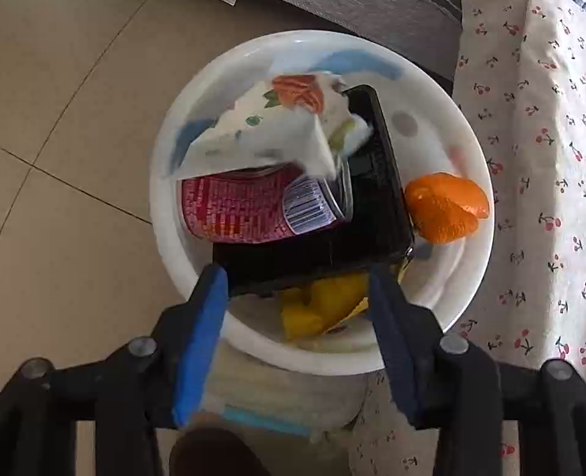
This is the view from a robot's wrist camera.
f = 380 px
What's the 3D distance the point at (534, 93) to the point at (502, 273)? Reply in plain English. As the crow flies, the point at (534, 93) to the point at (502, 273) is 5.9 in.
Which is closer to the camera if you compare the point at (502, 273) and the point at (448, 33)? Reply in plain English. Comparing how far the point at (502, 273) and the point at (448, 33) are from the camera, the nearer is the point at (502, 273).
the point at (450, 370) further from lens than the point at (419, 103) no
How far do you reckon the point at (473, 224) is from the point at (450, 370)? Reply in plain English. The real-world distance between the point at (473, 224) and the point at (450, 370) is approximately 4.4 in.
